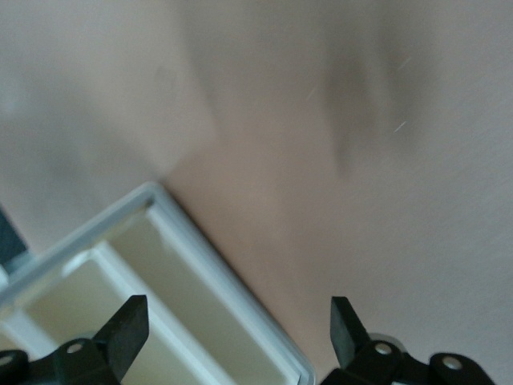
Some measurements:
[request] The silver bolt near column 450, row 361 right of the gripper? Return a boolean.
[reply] True
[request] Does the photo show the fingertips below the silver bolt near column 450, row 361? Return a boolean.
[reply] False
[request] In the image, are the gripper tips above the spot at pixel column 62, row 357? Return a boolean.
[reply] True
